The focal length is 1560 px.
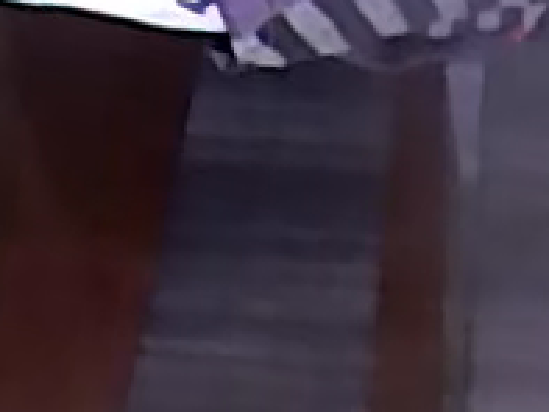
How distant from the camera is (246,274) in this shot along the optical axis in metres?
0.538

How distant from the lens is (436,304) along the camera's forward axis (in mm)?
523

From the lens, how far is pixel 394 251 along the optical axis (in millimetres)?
534

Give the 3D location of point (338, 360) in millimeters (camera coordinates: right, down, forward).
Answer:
(21, 51, 514)

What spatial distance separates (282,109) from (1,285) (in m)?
0.121

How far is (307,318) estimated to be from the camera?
0.525m

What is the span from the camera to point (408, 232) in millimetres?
539

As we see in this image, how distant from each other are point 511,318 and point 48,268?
0.533 feet

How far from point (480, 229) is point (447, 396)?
66 mm

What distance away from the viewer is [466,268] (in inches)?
20.85

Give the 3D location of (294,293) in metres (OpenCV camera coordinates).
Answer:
(0.007, 0.030, 0.531)

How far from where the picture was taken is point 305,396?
50.7cm

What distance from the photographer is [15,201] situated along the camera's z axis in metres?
0.563

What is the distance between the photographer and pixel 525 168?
0.548 m

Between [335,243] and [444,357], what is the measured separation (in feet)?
0.192

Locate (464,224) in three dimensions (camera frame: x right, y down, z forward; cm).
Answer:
(6.6, 0.6, 53.9)
